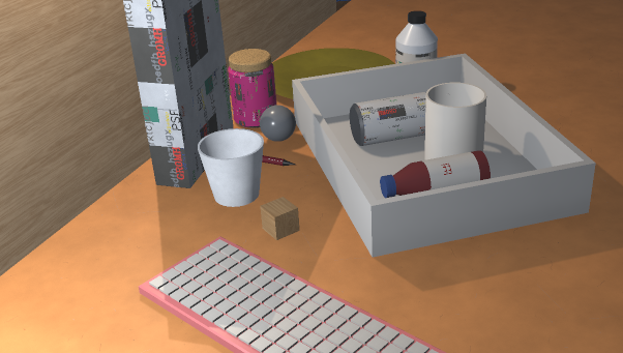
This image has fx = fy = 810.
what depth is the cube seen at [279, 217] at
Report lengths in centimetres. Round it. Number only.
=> 102
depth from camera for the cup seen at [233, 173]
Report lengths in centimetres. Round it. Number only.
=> 108
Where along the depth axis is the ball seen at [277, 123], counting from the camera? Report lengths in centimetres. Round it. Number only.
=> 124
